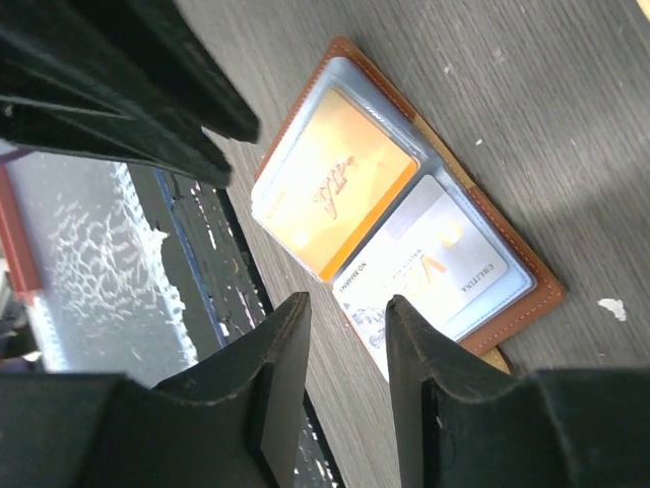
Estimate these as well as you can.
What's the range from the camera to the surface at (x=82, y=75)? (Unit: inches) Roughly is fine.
5in
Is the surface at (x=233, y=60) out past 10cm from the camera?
yes
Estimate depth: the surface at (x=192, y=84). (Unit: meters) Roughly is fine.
0.15m
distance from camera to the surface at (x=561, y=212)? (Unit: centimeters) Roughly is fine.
16cm
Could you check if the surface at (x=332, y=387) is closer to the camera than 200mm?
no
